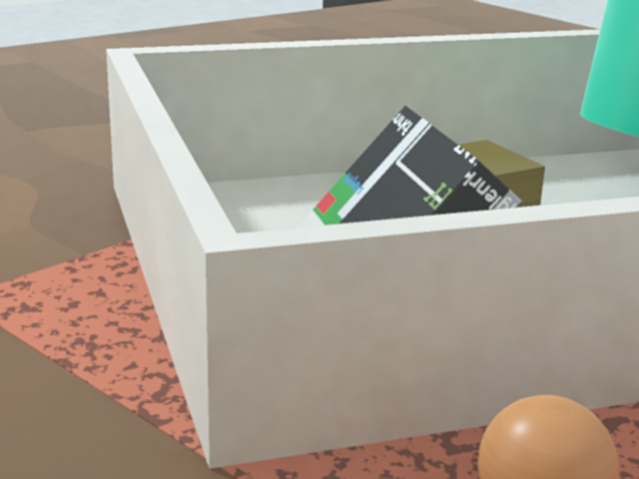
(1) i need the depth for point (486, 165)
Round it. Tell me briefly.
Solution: 49 centimetres.
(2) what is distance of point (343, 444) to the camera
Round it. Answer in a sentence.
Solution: The camera is 34 centimetres from point (343, 444).
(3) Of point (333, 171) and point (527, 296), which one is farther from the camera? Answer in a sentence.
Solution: I'd go with point (333, 171).
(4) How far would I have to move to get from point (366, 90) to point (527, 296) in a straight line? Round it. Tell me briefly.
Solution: Roughly 25 centimetres.
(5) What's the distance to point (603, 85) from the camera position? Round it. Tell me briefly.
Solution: About 48 centimetres from the camera.
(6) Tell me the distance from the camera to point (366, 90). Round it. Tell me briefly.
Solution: 56 centimetres.
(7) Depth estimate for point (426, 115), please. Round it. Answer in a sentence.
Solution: I'd estimate 58 centimetres.
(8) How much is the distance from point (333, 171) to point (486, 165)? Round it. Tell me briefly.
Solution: Estimated: 11 centimetres.
